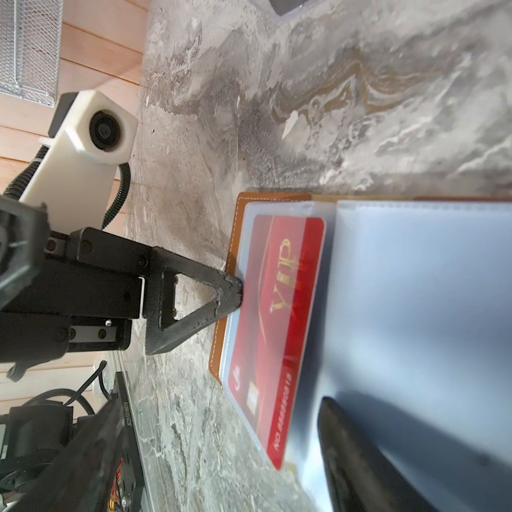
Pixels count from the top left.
fingertip-to-red VIP card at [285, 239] lateral offset (m) = 0.028 to the right
TCP to the red VIP card along tool axis (m) = 0.042
EE-frame vertical error the red VIP card (m) = 0.040 up
